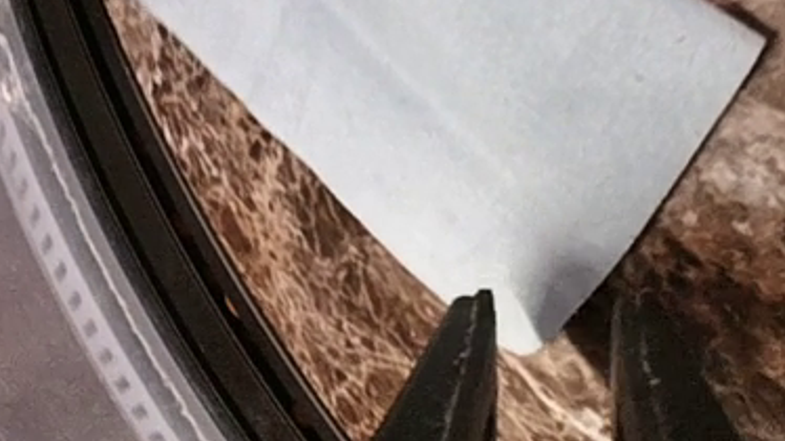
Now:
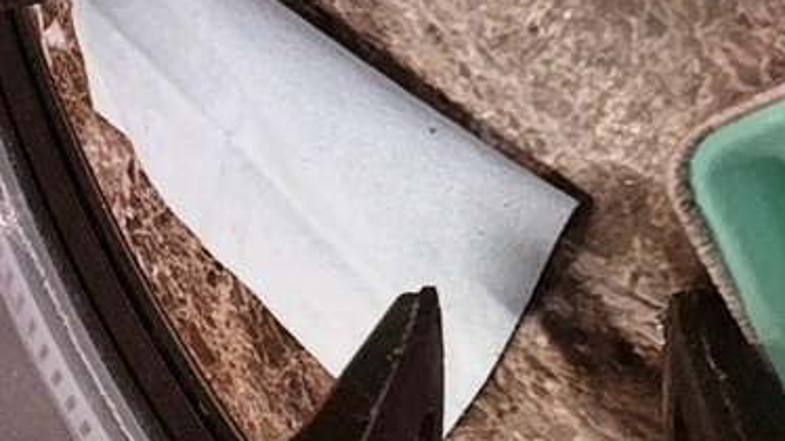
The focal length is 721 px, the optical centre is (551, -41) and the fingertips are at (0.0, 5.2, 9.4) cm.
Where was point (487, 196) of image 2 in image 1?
[655, 28]
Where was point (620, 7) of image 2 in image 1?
out of view
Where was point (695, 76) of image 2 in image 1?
out of view
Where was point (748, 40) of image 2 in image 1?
out of view
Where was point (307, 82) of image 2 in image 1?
out of view
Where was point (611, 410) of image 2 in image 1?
[766, 304]
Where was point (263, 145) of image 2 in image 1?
out of view
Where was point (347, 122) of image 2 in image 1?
out of view
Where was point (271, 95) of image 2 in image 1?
out of view
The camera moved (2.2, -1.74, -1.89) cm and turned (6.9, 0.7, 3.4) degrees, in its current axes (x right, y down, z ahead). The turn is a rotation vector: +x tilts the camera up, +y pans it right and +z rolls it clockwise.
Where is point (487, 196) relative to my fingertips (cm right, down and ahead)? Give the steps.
Match in image 1: (655, 28)
Lens distortion: small
With the camera's turn undone = (655, 28) rotated by (-6.9, -0.7, -3.4) degrees = (654, 111)
Parallax in x = 654 - 487 = 167 px
Pixels from centre = 654 - 551 = 103 px
Depth = (focal length * move right - pixels from centre * move ahead) / parallax = (721 * 2.2 - 103 * (-1.89)) / 167 = (1586.2 - (-194.67)) / 167 = 1780.87 / 167 = 10.7 cm
Right of the camera: about -1.0 cm
Down from the camera: about 3.7 cm
Offset = (right, down, depth) - fingertips = (-1.0, 3.7, 10.7) - (0.0, 5.2, 9.4) = (-1.0, -1.5, 1.3) cm
Between the fingers? no
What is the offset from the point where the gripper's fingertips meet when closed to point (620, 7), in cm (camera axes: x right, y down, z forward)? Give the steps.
Match in image 1: out of view, so can't triangulate
Estimated depth: about 10.1 cm
Right of the camera = (x - centre x) * depth / focal length = (620 - 551) * 10.1 / 721 = 1.0 cm
Down from the camera = (y - centre y) * depth / focal length = (7 - (-41)) * 10.1 / 721 = 0.7 cm
Offset = (right, down, depth) - fingertips = (1.0, 0.7, 10.1) - (0.0, 5.2, 9.4) = (1.0, -4.5, 0.7) cm
Between the fingers? no
